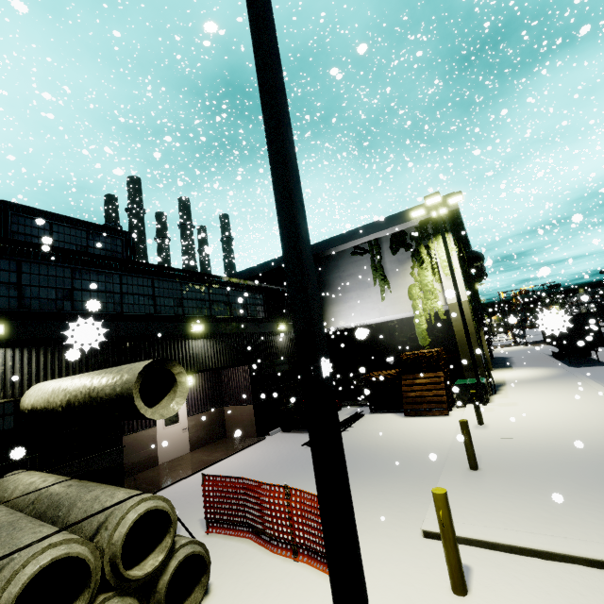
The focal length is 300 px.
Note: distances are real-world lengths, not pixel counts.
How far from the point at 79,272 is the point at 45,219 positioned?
4.15 metres

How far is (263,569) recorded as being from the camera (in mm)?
5273

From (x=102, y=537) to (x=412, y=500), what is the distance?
5992mm

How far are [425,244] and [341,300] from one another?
20.3 feet

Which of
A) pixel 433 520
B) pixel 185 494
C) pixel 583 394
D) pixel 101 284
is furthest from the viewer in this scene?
pixel 583 394

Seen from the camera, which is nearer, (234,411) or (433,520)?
(433,520)

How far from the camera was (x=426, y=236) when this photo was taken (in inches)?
673

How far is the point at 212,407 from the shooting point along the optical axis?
49.0 feet

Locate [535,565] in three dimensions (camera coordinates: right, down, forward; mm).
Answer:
(3459, 3907, 4473)

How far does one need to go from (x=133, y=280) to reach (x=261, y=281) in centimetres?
1341

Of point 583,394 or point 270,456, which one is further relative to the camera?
point 583,394

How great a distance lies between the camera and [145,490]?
9.69m

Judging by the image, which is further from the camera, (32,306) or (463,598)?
(32,306)

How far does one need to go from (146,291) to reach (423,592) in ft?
37.2

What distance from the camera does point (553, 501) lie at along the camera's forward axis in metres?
5.72

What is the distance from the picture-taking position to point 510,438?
31.6ft

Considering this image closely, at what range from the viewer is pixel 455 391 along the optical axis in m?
8.06

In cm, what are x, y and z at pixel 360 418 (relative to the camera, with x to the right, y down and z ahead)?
(297, 587, 1520)

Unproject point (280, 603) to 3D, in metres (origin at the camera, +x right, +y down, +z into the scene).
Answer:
(-0.32, 4.48, 4.48)

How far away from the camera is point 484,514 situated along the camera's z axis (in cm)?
563

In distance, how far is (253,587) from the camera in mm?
4887

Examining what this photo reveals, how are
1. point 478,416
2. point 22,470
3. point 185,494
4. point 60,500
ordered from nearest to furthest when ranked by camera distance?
point 60,500 → point 22,470 → point 185,494 → point 478,416

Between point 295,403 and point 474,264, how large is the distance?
18459mm
